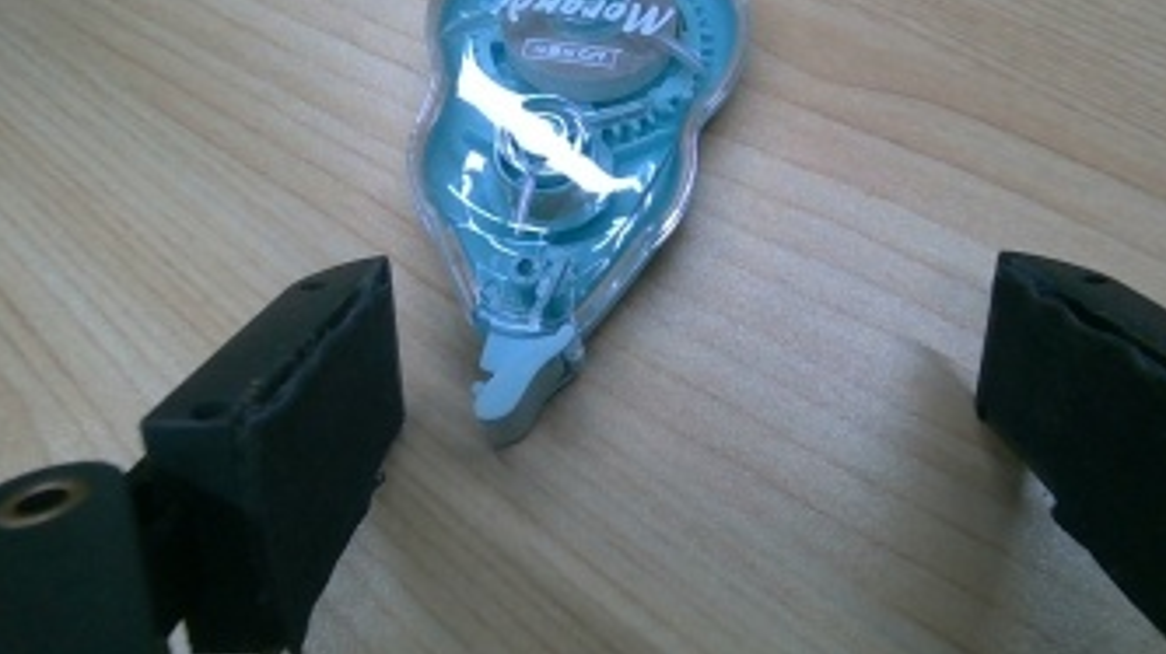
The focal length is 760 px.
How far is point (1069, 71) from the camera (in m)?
0.13
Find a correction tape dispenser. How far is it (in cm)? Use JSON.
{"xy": [590, 5], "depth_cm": 11.8}
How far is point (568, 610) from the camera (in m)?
0.09
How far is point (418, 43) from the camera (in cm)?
13.6
